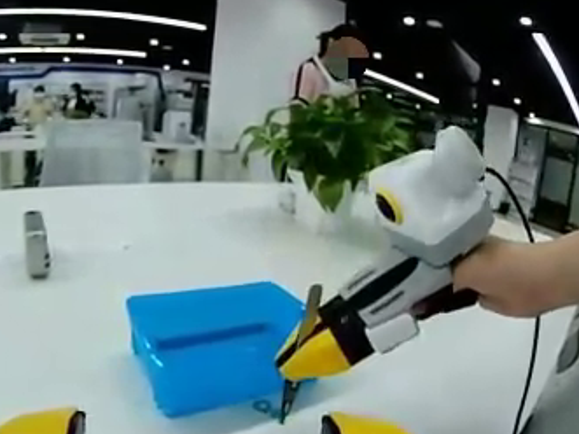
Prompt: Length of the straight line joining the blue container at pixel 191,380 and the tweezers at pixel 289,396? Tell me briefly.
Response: I'd say 77 mm.

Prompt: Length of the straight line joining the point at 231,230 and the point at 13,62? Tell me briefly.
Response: I'd say 5210 mm.

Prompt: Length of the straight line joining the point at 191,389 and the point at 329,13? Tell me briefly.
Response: I'd say 3993 mm.

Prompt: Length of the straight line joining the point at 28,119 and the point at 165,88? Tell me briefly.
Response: I'd say 1987 mm.

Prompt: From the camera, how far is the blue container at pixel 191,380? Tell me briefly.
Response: Its depth is about 245 mm.

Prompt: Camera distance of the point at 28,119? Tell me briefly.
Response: Somewhere near 3963 mm.

